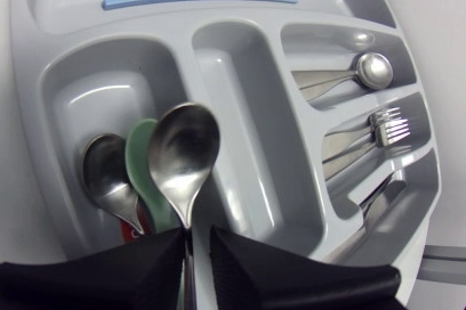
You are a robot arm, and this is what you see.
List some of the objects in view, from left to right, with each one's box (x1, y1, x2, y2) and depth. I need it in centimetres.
- metal fork: [322, 107, 401, 160], 19.3 cm
- metal fork: [323, 116, 410, 180], 23.0 cm
- metal knife: [323, 174, 407, 262], 21.4 cm

